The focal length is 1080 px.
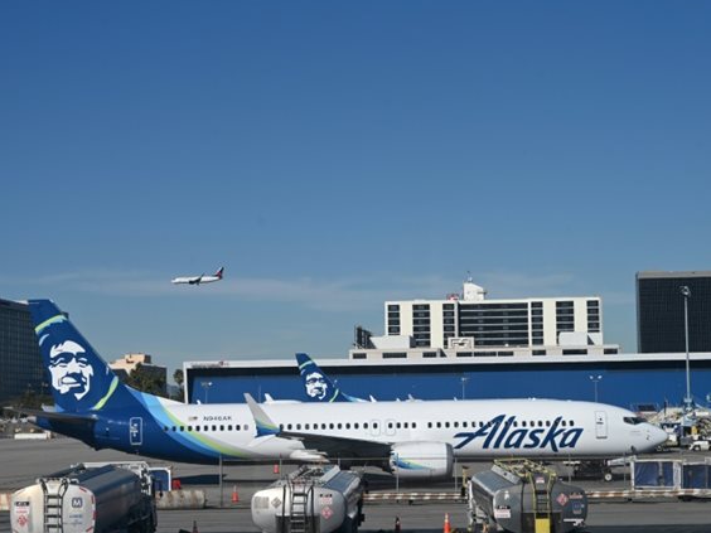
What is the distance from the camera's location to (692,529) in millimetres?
28847

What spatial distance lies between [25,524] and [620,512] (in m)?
19.0

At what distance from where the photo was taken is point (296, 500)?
23516mm

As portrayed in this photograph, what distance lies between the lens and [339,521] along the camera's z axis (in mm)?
23676

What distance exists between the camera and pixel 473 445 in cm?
4474

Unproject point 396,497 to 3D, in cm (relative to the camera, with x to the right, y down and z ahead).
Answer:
(146, 824, 3864)

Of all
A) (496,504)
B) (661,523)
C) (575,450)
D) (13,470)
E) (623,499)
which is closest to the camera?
(496,504)

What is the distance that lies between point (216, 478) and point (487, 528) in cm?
2806

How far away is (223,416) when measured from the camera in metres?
46.3

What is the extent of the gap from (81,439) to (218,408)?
596 cm

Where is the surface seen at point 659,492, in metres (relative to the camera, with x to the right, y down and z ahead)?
(10.49, 7.78, 37.47)

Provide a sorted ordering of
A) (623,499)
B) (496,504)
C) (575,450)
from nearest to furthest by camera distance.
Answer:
1. (496,504)
2. (623,499)
3. (575,450)

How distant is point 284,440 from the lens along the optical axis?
45489 millimetres

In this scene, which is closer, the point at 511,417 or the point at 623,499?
the point at 623,499

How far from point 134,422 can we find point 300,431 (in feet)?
23.1

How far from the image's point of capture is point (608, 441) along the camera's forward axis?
44.5 meters

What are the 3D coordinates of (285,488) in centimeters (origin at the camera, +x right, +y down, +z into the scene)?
(-154, 490, 2384)

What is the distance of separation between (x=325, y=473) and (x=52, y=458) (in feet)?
178

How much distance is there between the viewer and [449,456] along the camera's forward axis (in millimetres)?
42152

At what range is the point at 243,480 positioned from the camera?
49.6 meters

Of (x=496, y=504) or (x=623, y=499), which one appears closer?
(x=496, y=504)

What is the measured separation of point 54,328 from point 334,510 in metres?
25.3

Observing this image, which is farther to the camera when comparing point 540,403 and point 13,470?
point 13,470
